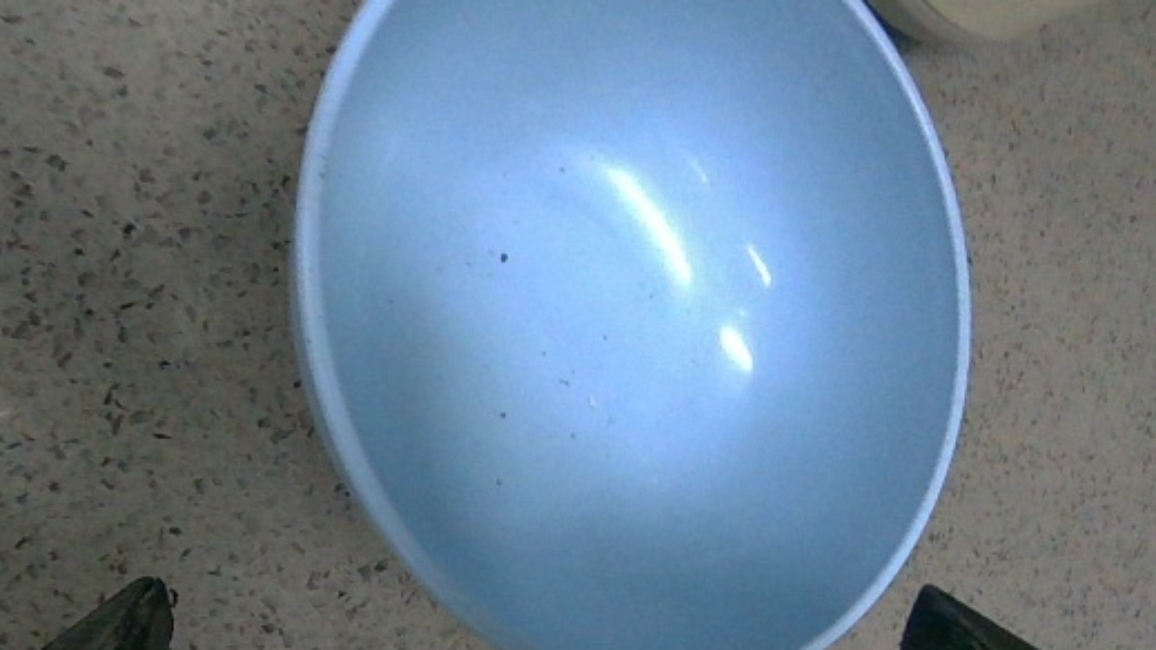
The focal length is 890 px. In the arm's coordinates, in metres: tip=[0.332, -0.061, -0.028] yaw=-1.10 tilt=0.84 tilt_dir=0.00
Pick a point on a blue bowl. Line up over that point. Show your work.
Blue bowl: pixel (633, 261)
Going straight down, the gripper lands at: (465, 615)
Gap right in the image ≈ 0.064 m
Gap up in the image ≈ 0.080 m
Image right, in the arm's axes = (cos(yaw), sin(yaw)) = (cos(-1.10), sin(-1.10)) = (0.454, -0.891)
Image up, in the arm's axes = (-sin(yaw), cos(yaw)) = (0.891, 0.454)
Move = gap right × image right + gap up × image up = 0.064 × (0.454, -0.891) + 0.080 × (0.891, 0.454) = (0.100, -0.021) m
Goal = tip + move = (0.332, -0.061) + (0.100, -0.021) = (0.432, -0.082) m
Length of the move = √(0.100² + (-0.021)²) = 0.102 m
Lined up before the move (within 0.02 m)? 0.102 ≥ 0.02, so no
